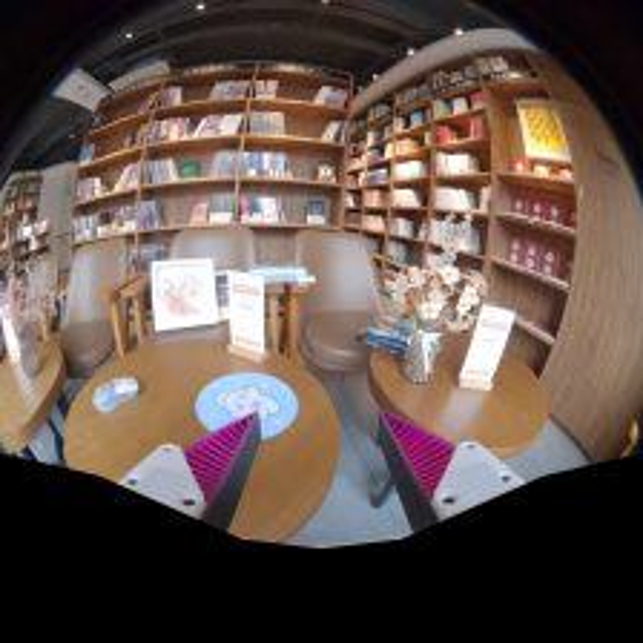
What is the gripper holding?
Nothing, it's empty.
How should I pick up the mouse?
Grip it gently by its sides and lift it straight up, without squeezing the buttons.
I want the depth gap: how far behind the mouse at (x=116, y=394) is the spot at (x=222, y=216)? Round it.
~140 cm
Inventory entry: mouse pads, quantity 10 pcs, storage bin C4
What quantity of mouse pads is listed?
The entry lists 10 pcs of mouse pads.
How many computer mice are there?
Just one.
